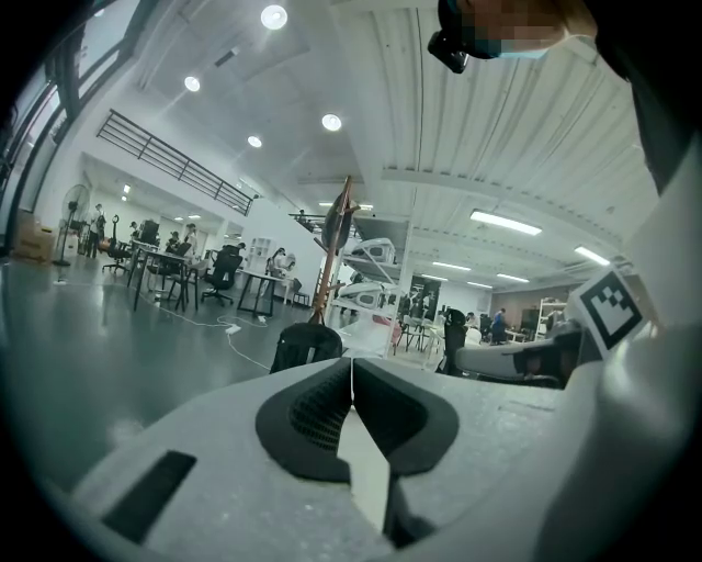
depth from camera for the point at [228, 190]
A. 214 centimeters
B. 1005 centimeters
C. 464 centimeters
D. 2177 centimeters
-> C. 464 centimeters
depth from camera for the point at [437, 160]
A. 257 centimeters
B. 114 centimeters
C. 171 centimeters
D. 388 centimeters
-> C. 171 centimeters
depth from camera for the point at [457, 171]
A. 289 centimeters
B. 107 centimeters
C. 475 centimeters
D. 176 centimeters
-> D. 176 centimeters
depth from camera for the point at [236, 163]
A. 886 centimeters
B. 448 centimeters
C. 1752 centimeters
D. 226 centimeters
-> B. 448 centimeters
